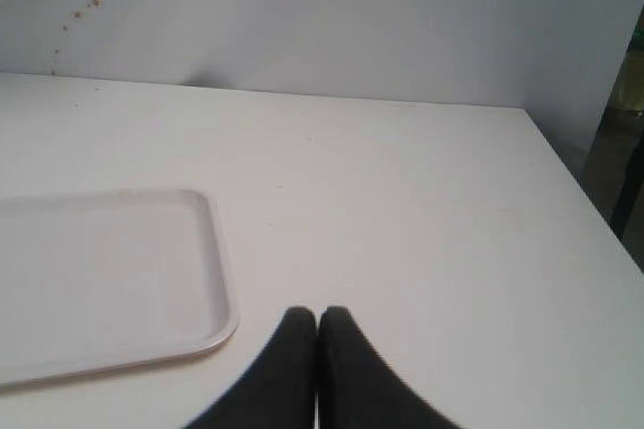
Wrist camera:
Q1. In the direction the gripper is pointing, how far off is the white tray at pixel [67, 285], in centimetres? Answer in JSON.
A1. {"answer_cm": 24.4}

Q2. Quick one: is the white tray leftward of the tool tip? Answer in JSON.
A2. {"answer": true}

